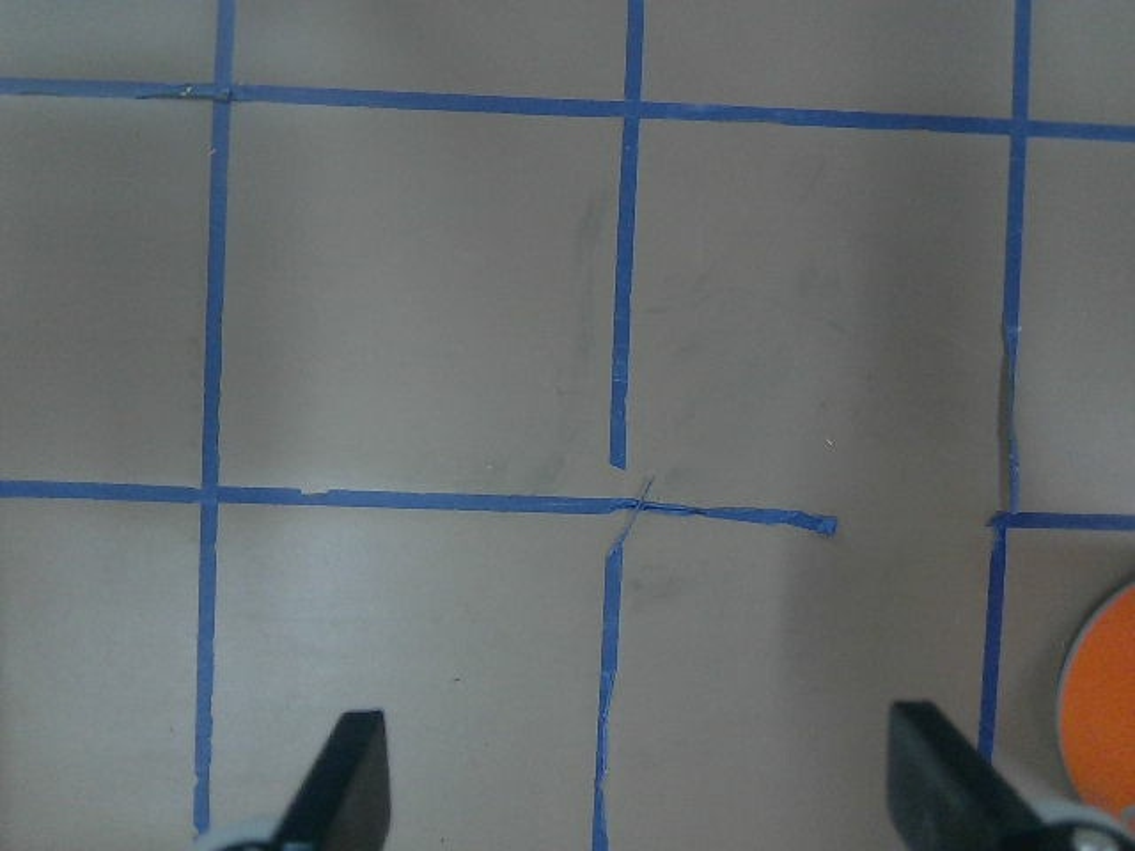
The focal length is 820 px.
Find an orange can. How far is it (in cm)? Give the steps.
Location: (1109, 710)
Opposite edges: (1095, 612), (1095, 805)
Apparent size = 805 - 612 = 193 px
Actual size ≈ 11.5 cm
Depth = focal length × actual size / apparent size = 820 × 11.5 / 193 = 48.9 cm
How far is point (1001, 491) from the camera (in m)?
0.51
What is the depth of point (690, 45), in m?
0.49
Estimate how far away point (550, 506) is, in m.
0.50
